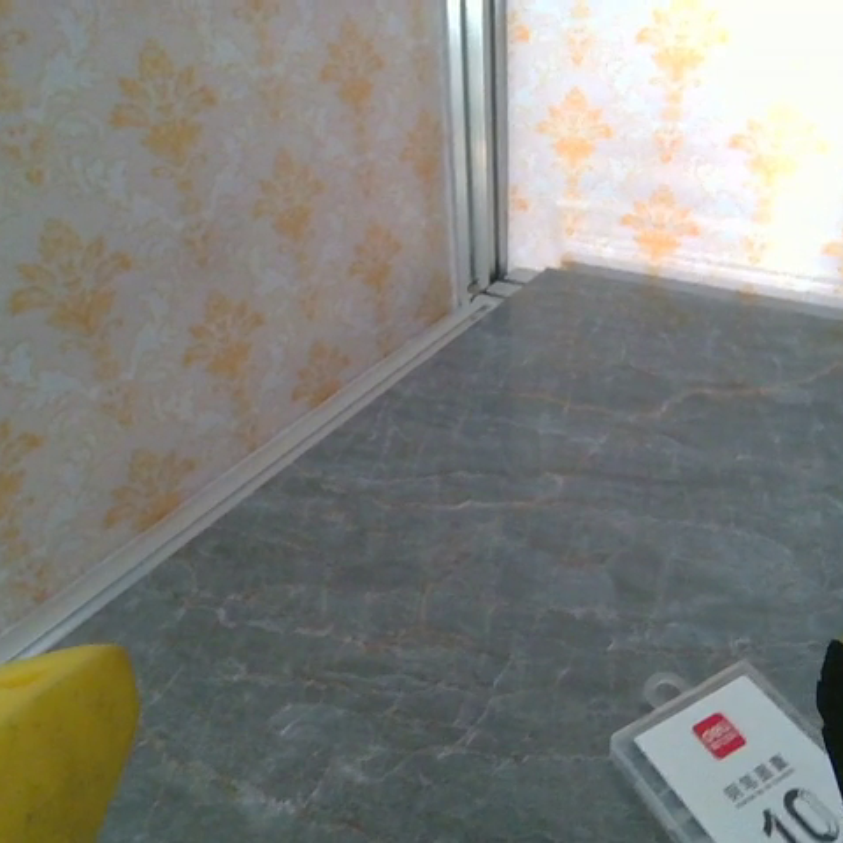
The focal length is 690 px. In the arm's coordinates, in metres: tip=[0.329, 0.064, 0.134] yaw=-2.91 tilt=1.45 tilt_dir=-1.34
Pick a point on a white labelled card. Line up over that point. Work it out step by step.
White labelled card: at (727, 763)
Going straight down, the gripper lands: below the image
Offset right in the image ≈ 0.072 m
Offset up in the image ≈ 0.054 m
Image right, in the arm's axes = (cos(yaw), sin(yaw)) = (cos(-2.91), sin(-2.91)) = (-0.973, -0.230)
Image up, in the arm's axes = (-sin(yaw), cos(yaw)) = (0.230, -0.973)
Move = offset right × image right + offset up × image up = 0.072 × (-0.973, -0.230) + 0.054 × (0.230, -0.973) = (-0.058, -0.069) m
New position = tip + move = (0.329, 0.064) + (-0.058, -0.069) = (0.271, -0.005) m
Length of the move = √((-0.058)² + (-0.069)²) = 0.090 m
Lined up before moving (within 0.02 m)? 0.090 ≥ 0.02, so no
